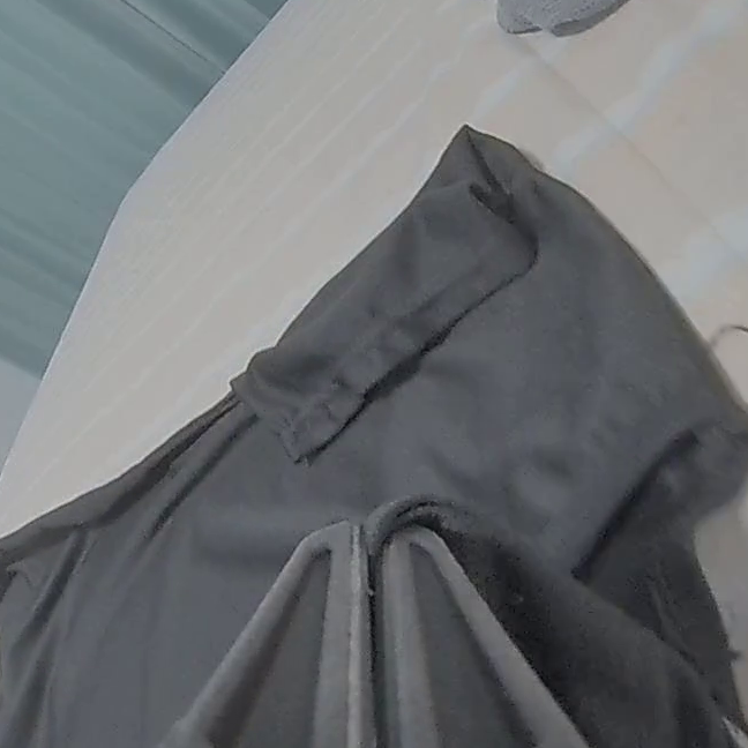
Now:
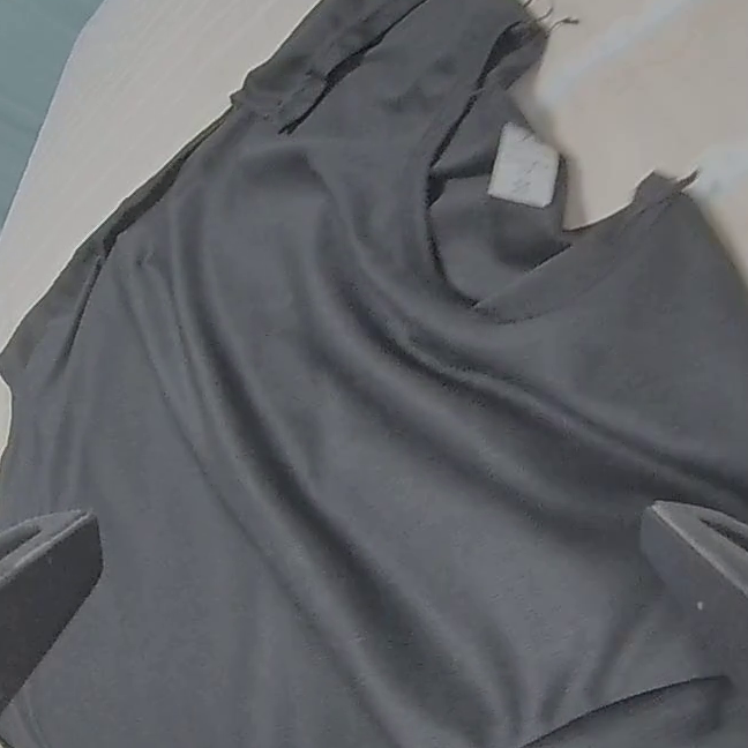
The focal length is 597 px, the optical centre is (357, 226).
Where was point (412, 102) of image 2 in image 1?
[502, 508]
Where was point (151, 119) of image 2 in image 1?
[161, 348]
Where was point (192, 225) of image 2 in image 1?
[178, 562]
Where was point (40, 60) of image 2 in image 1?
[90, 216]
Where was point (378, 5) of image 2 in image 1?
[439, 285]
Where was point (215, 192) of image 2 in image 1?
[208, 523]
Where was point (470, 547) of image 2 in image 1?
out of view
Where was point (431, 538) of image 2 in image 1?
out of view
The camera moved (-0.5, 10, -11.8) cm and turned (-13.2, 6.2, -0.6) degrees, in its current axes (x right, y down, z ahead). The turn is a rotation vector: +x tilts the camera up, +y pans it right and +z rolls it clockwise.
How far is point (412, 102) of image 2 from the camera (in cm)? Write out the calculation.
Same point in image 1: (502, 508)
Lens distortion: too large to triangulate
Estimated depth: about 28.6 cm
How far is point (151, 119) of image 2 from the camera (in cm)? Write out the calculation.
Same point in image 1: (161, 348)
Lens distortion: too large to triangulate
Estimated depth: about 59.3 cm
